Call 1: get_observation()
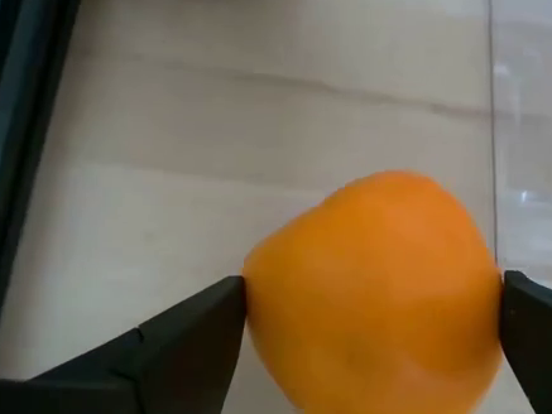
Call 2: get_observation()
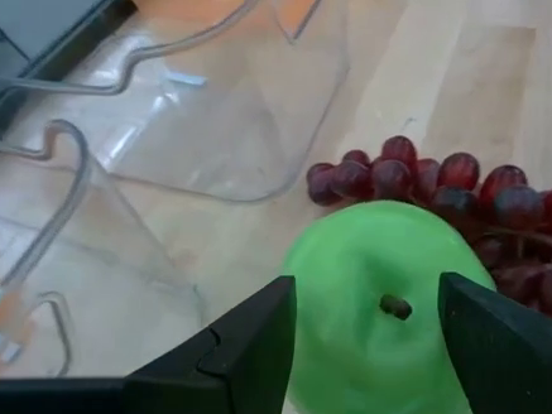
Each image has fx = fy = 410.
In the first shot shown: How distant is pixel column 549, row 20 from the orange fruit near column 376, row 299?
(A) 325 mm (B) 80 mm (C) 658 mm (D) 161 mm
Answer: (D) 161 mm
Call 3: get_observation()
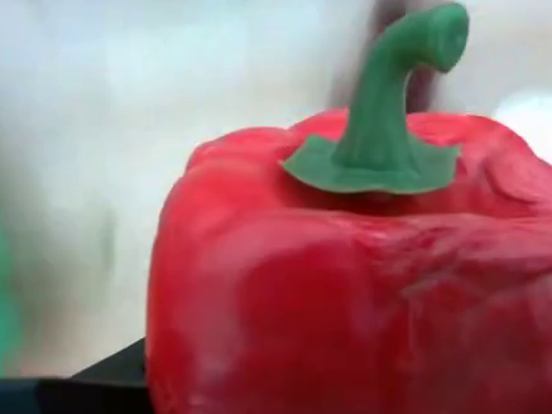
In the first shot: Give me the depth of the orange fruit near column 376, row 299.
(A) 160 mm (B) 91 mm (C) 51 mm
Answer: (B) 91 mm
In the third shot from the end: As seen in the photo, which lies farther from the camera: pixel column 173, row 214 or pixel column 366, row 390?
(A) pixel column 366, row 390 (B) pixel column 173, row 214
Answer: (B) pixel column 173, row 214
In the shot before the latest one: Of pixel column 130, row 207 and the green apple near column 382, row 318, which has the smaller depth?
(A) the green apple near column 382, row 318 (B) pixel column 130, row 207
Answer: (A) the green apple near column 382, row 318
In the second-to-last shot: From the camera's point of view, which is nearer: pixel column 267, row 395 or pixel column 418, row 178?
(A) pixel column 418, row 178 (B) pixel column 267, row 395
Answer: (B) pixel column 267, row 395
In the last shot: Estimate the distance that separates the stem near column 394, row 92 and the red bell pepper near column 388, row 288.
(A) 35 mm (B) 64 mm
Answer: (A) 35 mm
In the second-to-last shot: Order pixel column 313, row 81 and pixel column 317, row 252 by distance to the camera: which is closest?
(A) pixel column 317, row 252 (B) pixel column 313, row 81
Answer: (A) pixel column 317, row 252
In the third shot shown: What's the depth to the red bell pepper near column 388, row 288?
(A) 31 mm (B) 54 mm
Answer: (B) 54 mm
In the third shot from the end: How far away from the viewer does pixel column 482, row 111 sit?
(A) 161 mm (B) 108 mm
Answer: (A) 161 mm
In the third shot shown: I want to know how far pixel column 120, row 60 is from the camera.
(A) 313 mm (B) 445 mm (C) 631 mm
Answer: (A) 313 mm
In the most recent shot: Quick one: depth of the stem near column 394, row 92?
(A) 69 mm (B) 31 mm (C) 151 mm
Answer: (A) 69 mm
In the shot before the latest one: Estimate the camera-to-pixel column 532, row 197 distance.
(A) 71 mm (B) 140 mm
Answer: (B) 140 mm
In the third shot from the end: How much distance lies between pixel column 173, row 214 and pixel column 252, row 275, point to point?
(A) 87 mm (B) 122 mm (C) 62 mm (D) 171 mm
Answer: (C) 62 mm
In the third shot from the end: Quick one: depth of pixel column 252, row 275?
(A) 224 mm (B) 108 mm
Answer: (B) 108 mm
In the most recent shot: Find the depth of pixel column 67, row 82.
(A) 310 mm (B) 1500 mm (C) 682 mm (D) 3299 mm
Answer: (A) 310 mm
